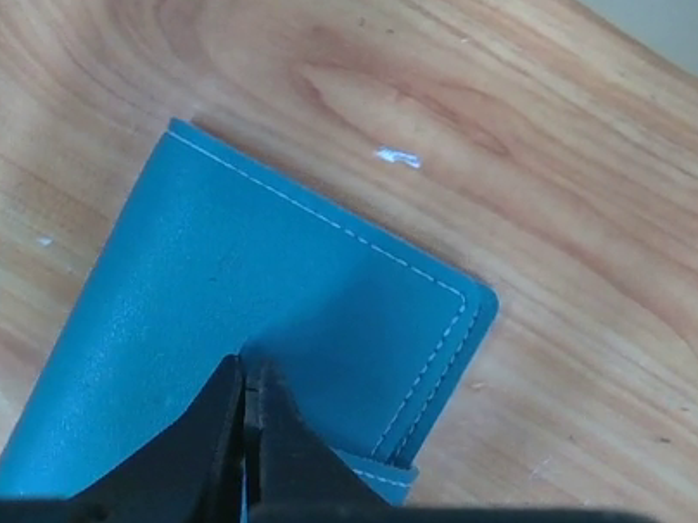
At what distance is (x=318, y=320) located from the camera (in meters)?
0.155

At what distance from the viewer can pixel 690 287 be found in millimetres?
166

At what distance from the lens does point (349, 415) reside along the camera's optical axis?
156mm

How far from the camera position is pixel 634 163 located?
0.163m

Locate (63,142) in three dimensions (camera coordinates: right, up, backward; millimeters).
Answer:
(-63, 26, -160)

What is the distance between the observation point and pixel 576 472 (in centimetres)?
17.0

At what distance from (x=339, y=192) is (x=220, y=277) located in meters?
0.032

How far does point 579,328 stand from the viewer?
166 mm

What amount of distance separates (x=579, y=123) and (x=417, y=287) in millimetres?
49

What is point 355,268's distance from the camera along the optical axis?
15.5 centimetres

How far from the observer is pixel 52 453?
0.513 feet

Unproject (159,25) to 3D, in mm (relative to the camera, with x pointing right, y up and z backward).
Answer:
(-41, 51, -158)

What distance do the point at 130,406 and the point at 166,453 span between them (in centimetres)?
6.8

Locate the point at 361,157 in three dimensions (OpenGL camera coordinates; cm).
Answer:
(0.2, 2.2, -16.1)

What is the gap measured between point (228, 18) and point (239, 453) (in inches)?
3.84

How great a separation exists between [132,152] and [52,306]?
39 millimetres

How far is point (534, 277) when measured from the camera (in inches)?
6.49
